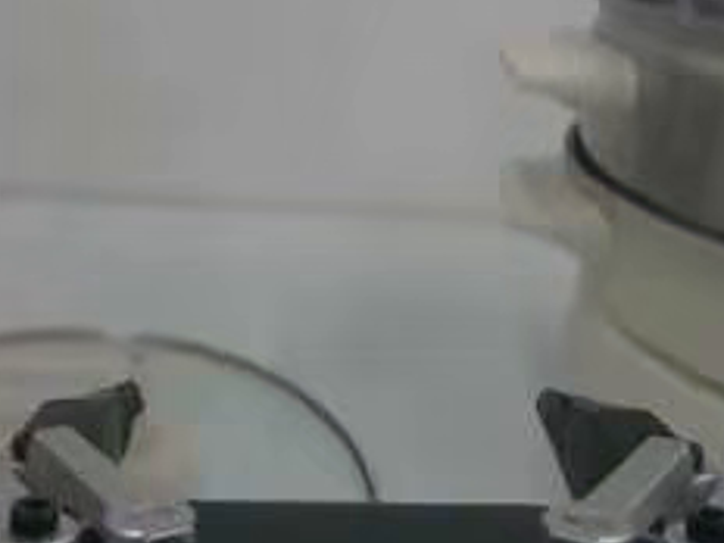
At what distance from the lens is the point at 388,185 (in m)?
0.767

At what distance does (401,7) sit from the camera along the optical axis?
2.343 feet

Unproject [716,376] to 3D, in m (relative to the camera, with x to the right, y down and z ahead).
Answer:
(0.128, 0.037, 0.386)

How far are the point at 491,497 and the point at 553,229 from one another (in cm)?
13.1

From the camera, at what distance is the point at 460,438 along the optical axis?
0.516 m

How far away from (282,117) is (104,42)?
0.140 m

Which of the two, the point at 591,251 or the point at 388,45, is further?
the point at 388,45

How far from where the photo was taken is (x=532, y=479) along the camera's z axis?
0.490 m

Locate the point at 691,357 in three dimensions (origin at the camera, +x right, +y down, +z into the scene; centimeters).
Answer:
(12.1, 3.0, 39.2)

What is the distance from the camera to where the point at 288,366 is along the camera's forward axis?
56.5 cm

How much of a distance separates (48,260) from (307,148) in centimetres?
20.6

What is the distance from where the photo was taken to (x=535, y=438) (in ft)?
1.710

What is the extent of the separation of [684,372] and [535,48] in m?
0.142

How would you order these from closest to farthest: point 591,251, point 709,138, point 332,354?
point 709,138
point 591,251
point 332,354

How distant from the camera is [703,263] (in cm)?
37.2

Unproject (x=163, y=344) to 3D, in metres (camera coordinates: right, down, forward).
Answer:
(-0.111, 0.039, 0.572)

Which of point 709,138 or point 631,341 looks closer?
point 709,138

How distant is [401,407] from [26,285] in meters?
0.251

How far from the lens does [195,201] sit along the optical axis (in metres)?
0.764

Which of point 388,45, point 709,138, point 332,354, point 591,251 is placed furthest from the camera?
point 388,45

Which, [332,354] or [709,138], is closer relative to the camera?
[709,138]

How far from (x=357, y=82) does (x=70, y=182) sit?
230 millimetres

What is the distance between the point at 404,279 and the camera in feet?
2.199
